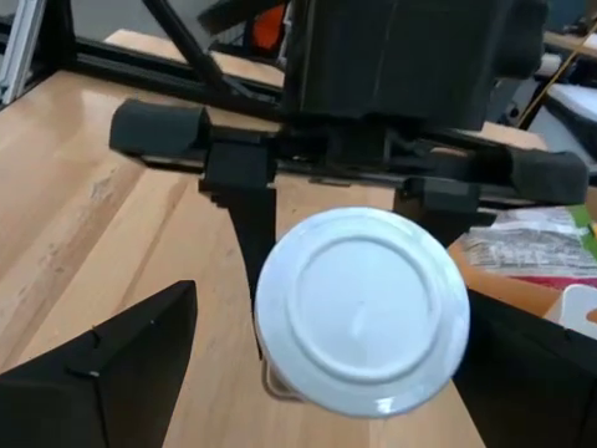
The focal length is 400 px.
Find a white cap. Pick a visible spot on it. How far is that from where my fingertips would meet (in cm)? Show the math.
Where the fingertips would meet: pixel (311, 293), depth ≈ 10.9 cm
White cap: pixel (362, 300), depth ≈ 7.7 cm
Ahead = object depth − fingertip depth = 7.7 − 10.9 = -3.2 cm
Right of the fingertips ≈ 0.7 cm
Down from the fingertips ≈ -0.4 cm
Straight-line distance = √(ahead² + right² + down²) = √((-3.2)² + 0.7² + (-0.4)²) = 3.3 cm
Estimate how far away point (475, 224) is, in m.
0.15
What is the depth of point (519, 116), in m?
2.04
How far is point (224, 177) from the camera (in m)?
0.15
